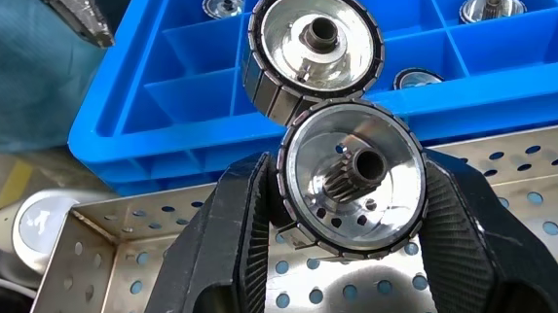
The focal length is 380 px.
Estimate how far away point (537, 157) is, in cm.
15.9
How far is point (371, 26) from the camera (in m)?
0.101
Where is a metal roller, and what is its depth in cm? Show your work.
Location: (315, 49)
Edge pixels: (241, 71), (374, 20)
Size in pixels = sqrt((374 - 241)**2 + (71 - 20)**2) = 142 px
True size ~ 3.8 cm
Distance = focal length * true size / size in pixels = 380 * 3.8 / 142 = 10.2 cm
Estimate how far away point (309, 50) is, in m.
0.092
